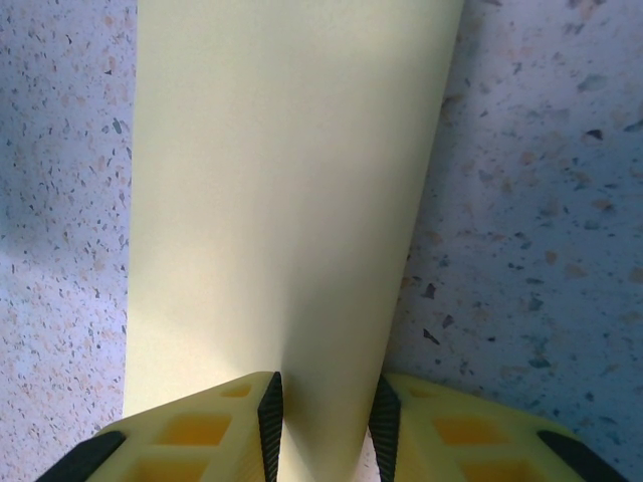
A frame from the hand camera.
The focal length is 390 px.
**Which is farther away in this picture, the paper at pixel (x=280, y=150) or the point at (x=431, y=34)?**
the paper at pixel (x=280, y=150)

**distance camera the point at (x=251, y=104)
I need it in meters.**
around 0.095 m

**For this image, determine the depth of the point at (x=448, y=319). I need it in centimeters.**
around 8.2 cm

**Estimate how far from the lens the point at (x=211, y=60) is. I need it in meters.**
around 0.099 m

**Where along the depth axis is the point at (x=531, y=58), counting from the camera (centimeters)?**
around 6.7 cm

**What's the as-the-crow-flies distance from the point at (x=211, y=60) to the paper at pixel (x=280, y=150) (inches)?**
around 1.2 in

